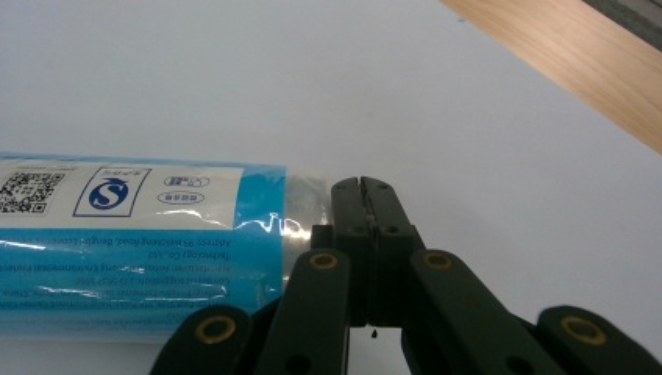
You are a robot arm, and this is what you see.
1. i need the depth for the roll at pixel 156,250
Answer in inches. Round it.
4 inches
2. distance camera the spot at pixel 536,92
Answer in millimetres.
187 millimetres
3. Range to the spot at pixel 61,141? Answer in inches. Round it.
6 inches
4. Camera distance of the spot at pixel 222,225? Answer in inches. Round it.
4 inches
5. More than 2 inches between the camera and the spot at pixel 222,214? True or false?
True
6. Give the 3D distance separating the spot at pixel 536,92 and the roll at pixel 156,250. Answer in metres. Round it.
0.20 metres
